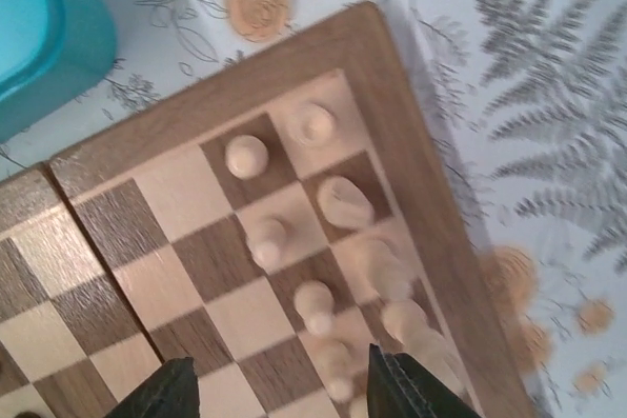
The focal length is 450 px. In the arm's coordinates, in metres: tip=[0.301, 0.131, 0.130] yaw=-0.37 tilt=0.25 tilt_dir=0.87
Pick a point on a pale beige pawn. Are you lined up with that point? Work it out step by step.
Pale beige pawn: at (314, 300)
Where the gripper would land: (276, 254)
Offset right in the image ≈ 0.014 m
Offset up in the image ≈ -0.018 m
Image right, in the arm's axes = (cos(yaw), sin(yaw)) = (cos(-0.37), sin(-0.37)) = (0.932, -0.362)
Image up, in the arm's axes = (-sin(yaw), cos(yaw)) = (0.362, 0.932)
Move = offset right * image right + offset up * image up = 0.014 * (0.932, -0.362) + (-0.018) * (0.362, 0.932) = (0.007, -0.022) m
New position = tip + move = (0.301, 0.131) + (0.007, -0.022) = (0.308, 0.109) m
Distance to move = sqrt(0.007^2 + (-0.022)^2) = 0.023 m
Lined up (within 0.02 m)? 0.023 >= 0.02, so no
